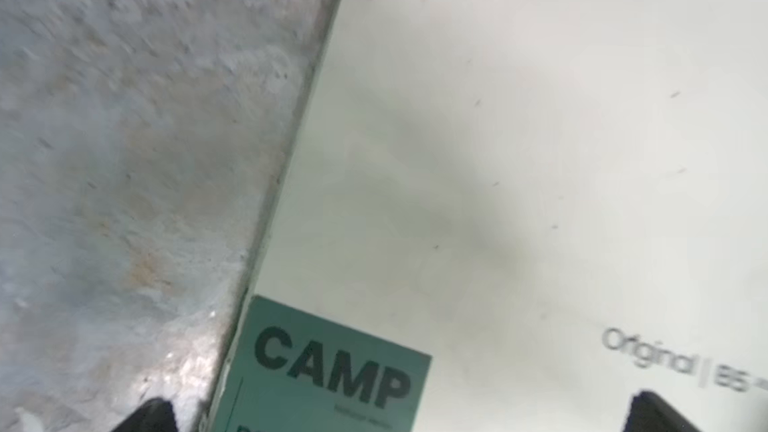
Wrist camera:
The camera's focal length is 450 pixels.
Getting the fingertips onto the beige CAMP notebook located at (x=607, y=194) requires moving 6 cm to the right, 2 cm up and 6 cm forward.
